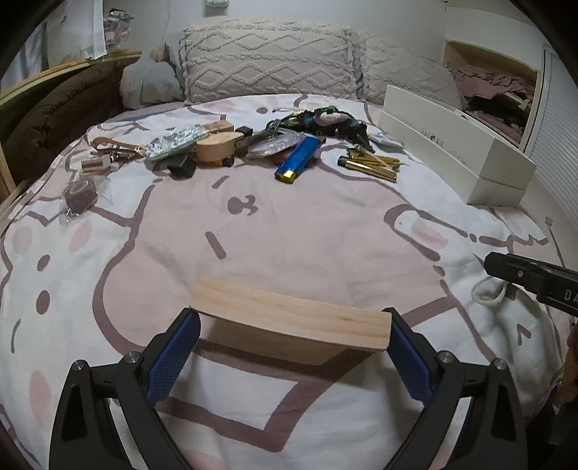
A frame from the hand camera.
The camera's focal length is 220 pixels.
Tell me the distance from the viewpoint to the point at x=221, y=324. Roughly 12.0 centimeters from the viewpoint.
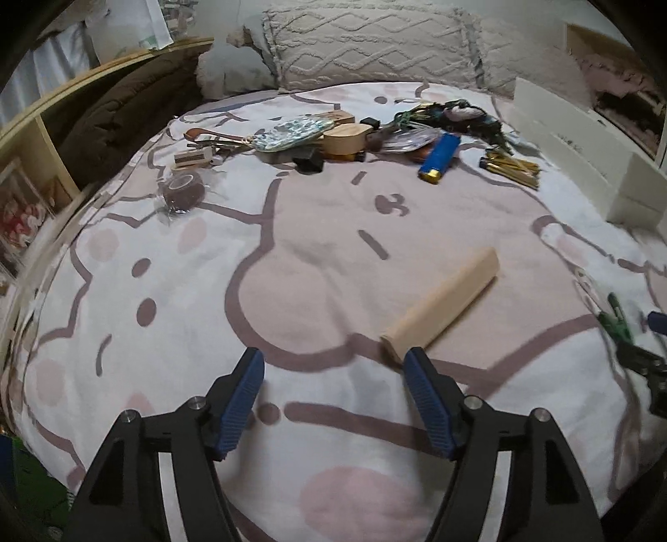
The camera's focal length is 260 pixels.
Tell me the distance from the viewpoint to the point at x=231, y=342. Roughly 14.2 centimeters from the viewpoint.
